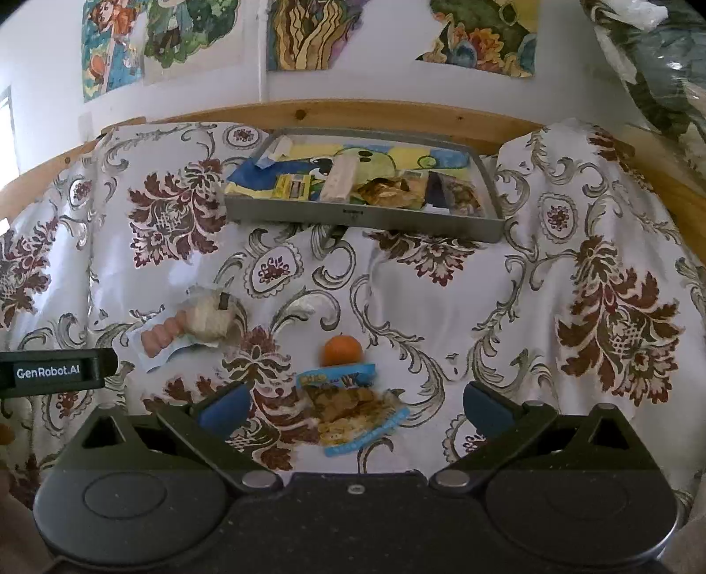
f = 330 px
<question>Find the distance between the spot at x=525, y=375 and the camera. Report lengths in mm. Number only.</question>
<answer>247</answer>
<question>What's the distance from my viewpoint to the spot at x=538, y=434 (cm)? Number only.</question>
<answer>6.8</answer>
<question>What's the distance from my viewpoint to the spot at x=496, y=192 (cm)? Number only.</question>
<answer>40.8</answer>
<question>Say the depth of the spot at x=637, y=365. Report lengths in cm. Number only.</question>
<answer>20.7</answer>
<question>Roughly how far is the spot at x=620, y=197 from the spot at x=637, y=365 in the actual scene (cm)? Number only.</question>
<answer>21.6</answer>
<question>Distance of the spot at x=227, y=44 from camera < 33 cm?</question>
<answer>No</answer>
